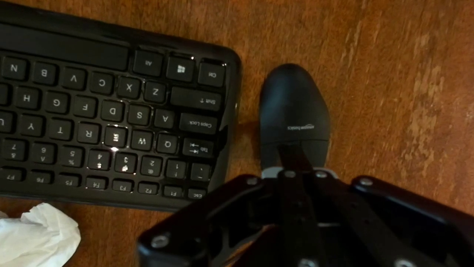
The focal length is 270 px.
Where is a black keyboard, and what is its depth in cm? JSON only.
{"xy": [107, 111], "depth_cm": 20.0}
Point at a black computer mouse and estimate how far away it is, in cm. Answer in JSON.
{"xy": [294, 103], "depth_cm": 21.7}
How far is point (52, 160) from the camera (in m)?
0.197
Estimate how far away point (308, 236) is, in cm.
8.0
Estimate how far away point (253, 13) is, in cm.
22.3
